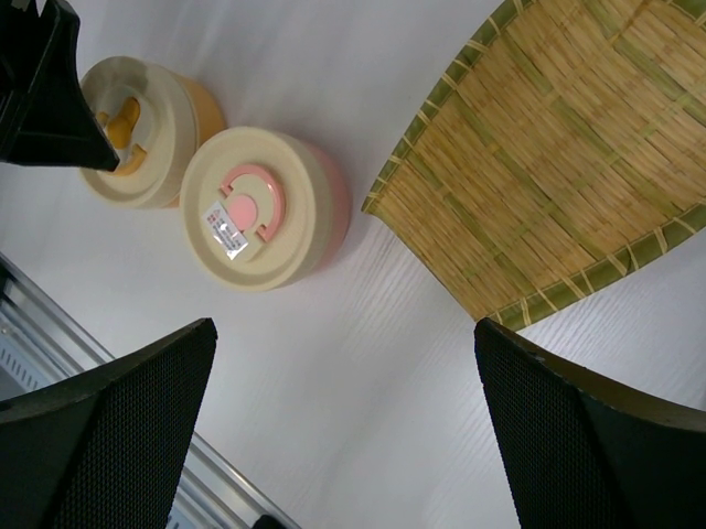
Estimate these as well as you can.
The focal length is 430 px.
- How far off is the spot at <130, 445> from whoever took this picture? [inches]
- The spot at <130, 445> sits about 3.6 in away.
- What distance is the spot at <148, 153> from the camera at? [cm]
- Roughly 32.8 cm from the viewpoint.
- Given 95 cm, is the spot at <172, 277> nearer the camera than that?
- yep
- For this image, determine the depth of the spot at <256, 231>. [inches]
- It's 11.8 in away.
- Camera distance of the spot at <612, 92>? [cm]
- The camera is 25.8 cm from the spot at <612, 92>.
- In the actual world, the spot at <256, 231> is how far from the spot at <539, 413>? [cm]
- 23.5 cm
